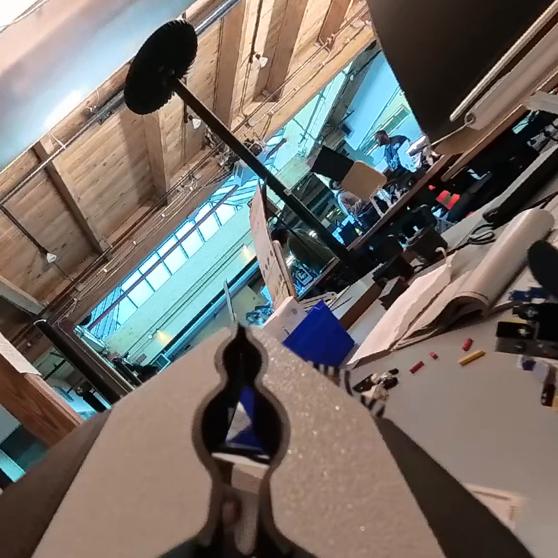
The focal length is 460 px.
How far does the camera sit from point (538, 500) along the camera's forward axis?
0.671 ft

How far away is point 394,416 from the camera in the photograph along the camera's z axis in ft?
1.382

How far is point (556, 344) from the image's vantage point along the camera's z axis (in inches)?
8.84

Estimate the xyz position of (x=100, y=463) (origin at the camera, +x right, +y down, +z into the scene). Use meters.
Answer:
(-0.032, 0.034, 0.076)

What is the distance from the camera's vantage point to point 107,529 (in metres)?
0.063

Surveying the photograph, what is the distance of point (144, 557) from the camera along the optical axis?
59 millimetres

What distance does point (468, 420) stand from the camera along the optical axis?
31.5cm

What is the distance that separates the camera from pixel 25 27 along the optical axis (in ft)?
8.447

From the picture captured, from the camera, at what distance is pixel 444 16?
0.541 meters

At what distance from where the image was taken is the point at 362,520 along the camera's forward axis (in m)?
0.068
